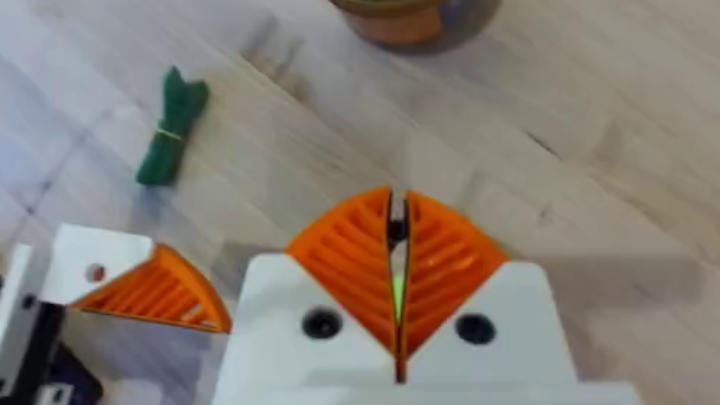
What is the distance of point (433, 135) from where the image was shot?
421 millimetres

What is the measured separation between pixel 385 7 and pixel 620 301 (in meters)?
0.268

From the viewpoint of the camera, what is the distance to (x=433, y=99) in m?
0.424

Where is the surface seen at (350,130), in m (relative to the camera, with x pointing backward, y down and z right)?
(-0.436, -0.059, -0.008)

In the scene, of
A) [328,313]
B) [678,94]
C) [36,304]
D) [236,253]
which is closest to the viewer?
[328,313]

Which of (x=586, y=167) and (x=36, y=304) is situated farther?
(x=586, y=167)

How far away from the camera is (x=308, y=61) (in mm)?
450

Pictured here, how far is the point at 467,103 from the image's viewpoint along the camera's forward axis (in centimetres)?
41.7

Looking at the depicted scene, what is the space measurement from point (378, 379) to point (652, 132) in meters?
0.366

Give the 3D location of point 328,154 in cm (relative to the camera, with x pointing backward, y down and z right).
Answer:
(-43.8, -4.0, -2.6)

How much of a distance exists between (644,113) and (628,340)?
169 mm

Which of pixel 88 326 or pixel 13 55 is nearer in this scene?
pixel 88 326

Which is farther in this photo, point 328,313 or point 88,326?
point 88,326

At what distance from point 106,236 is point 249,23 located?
10.05 inches

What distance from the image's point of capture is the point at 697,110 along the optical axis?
0.381 meters

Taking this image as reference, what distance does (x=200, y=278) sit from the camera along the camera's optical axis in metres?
0.280

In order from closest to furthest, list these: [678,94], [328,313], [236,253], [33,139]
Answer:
1. [328,313]
2. [678,94]
3. [236,253]
4. [33,139]

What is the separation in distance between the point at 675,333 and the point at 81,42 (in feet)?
1.828

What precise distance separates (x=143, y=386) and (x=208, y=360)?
0.061m

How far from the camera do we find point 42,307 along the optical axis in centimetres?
28.4

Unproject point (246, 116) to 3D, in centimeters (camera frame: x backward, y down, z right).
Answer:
(-45.8, -7.4, -9.7)

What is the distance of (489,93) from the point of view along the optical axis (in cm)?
41.4

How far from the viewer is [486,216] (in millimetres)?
406
